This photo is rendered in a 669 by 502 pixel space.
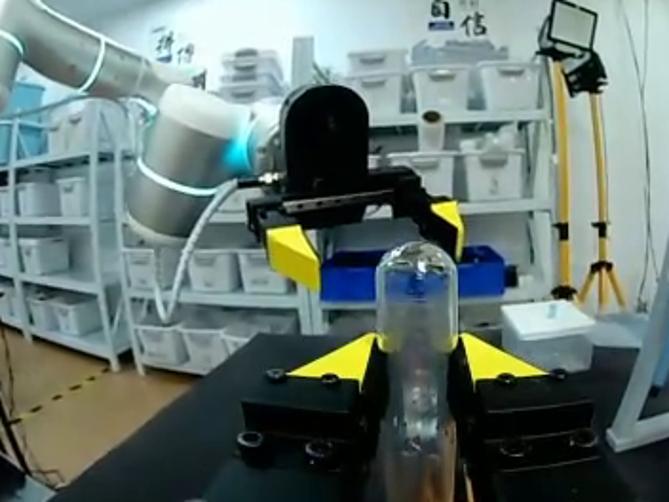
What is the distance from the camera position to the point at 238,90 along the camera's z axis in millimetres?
1945

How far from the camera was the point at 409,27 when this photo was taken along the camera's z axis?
7.035 feet

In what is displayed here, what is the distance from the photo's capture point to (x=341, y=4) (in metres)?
2.225

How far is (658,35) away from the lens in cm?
173.6

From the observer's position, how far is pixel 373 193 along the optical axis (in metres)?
0.311

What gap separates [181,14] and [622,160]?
325.6cm

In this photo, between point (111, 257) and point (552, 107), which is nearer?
point (552, 107)

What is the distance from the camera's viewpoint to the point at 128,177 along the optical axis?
233.3cm

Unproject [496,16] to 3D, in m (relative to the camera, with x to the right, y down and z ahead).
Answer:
(0.953, -1.441, 2.008)

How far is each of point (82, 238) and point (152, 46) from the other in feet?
5.189

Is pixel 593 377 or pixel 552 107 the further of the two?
pixel 552 107

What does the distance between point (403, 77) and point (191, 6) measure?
1.869 metres

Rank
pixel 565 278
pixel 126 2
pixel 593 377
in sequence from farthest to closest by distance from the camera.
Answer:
pixel 126 2 > pixel 565 278 > pixel 593 377

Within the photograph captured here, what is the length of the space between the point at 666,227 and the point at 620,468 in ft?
8.220

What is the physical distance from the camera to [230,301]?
2029 mm

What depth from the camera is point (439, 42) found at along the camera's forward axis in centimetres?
211.3

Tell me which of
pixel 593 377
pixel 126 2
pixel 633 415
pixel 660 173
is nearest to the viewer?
pixel 633 415

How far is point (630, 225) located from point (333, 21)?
2.285 metres

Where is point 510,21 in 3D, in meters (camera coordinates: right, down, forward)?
(1.035, -1.403, 1.992)

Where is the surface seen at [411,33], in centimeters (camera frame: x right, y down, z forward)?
(42.7, -131.6, 214.6)

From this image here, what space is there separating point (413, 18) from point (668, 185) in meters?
1.983

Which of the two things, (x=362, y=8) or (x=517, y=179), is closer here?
(x=517, y=179)

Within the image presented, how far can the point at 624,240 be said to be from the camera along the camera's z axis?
6.489 ft
